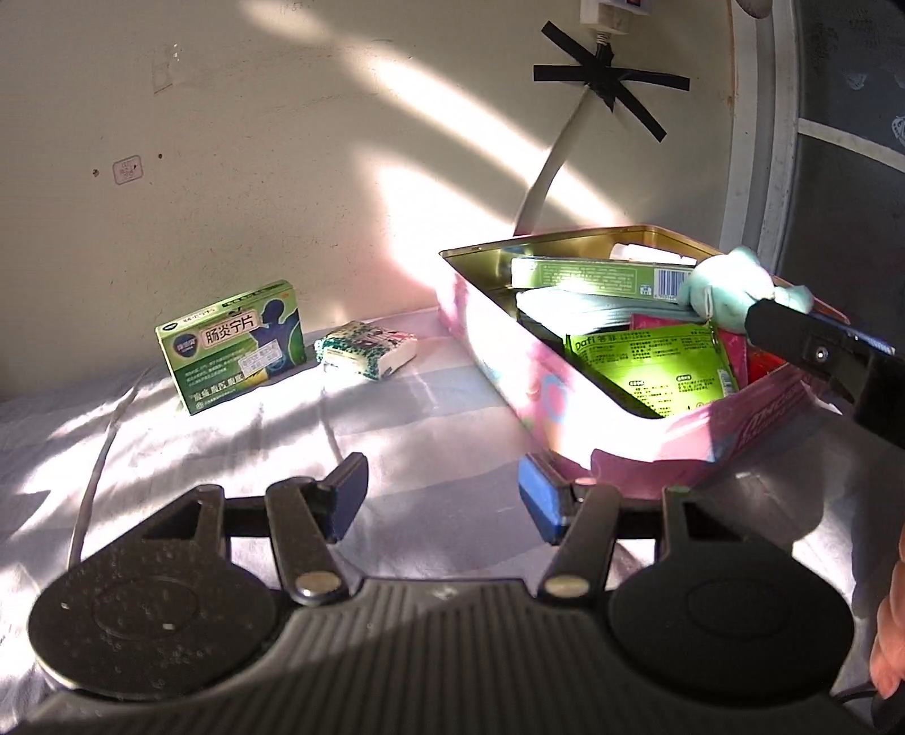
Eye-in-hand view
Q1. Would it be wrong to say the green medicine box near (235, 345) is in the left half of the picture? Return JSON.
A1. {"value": "no"}

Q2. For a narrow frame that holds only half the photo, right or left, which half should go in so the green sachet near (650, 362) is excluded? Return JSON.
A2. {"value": "left"}

